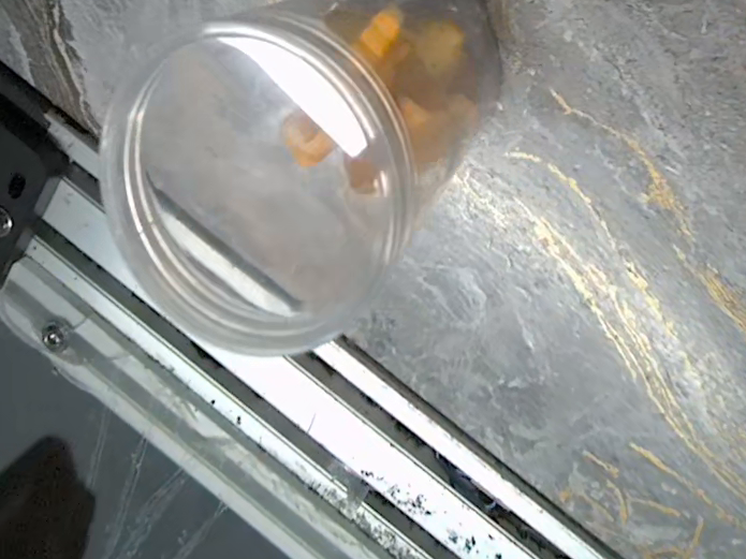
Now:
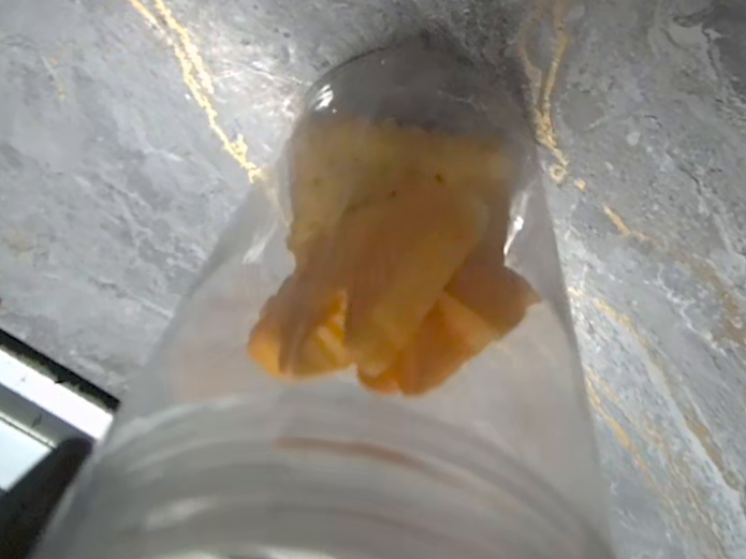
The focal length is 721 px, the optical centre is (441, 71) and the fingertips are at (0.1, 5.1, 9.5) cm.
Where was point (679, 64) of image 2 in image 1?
out of view
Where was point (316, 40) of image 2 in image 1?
out of view
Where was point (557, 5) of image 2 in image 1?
out of view
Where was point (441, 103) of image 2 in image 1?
[430, 6]
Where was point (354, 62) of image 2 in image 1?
out of view
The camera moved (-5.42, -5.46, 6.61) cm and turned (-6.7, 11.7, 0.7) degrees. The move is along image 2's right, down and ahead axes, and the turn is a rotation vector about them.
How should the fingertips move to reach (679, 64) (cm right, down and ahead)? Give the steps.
Same point in image 1: out of view, so can't triangulate
Estimated depth ≈ 17.0 cm
Right of the camera = (x − centre x) × depth ÷ focal length = (679 − 441) × 17.0 ÷ 721 = 5.6 cm
Down from the camera = (y − centre y) × depth ÷ focal length = (64 − 71) × 17.0 ÷ 721 = -0.2 cm
From the fingertips = (right, down, depth) − fingertips = (5.6, -0.2, 17.0) − (0.1, 5.1, 9.5) = (5.5, -5.3, 7.5) cm
Is that point where the fingertips would close? no
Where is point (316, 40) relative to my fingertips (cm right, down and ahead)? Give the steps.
Same point in image 1: out of view, so can't triangulate
Estimated depth ≈ 16.9 cm
Right of the camera = (x − centre x) × depth ÷ focal length = (316 − 441) × 16.9 ÷ 721 = -2.9 cm
Down from the camera = (y − centre y) × depth ÷ focal length = (40 − 71) × 16.9 ÷ 721 = -0.7 cm
From the fingertips = (right, down, depth) − fingertips = (-2.9, -0.7, 16.9) − (0.1, 5.1, 9.5) = (-3.0, -5.8, 7.4) cm
Is that point where the fingertips would close? no
